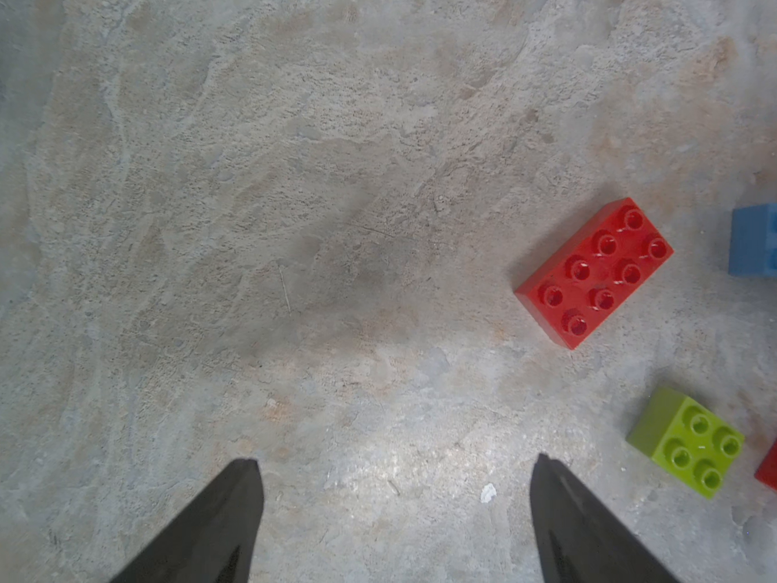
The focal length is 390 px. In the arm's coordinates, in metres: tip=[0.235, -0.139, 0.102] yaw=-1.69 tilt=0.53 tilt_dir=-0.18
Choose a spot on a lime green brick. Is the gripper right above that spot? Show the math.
Lime green brick: at (686, 439)
Spot straight below the gripper: (392, 377)
Error right in the picture ≈ 0.130 m
Error up in the picture ≈ -0.024 m
Picture right, in the arm's axes = (cos(yaw), sin(yaw)) = (cos(-1.69), sin(-1.69)) = (-0.119, -0.993)
Picture up, in the arm's axes = (-sin(yaw), cos(yaw)) = (0.993, -0.119)
Move = error right × picture right + error up × picture up = 0.130 × (-0.119, -0.993) + (-0.024) × (0.993, -0.119) = (-0.039, -0.126) m
Goal = tip + move = (0.235, -0.139) + (-0.039, -0.126) = (0.196, -0.265) m
Distance to move = √((-0.039)² + (-0.126)²) = 0.132 m
Lined up (within 0.02 m)? 0.132 ≥ 0.02, so no
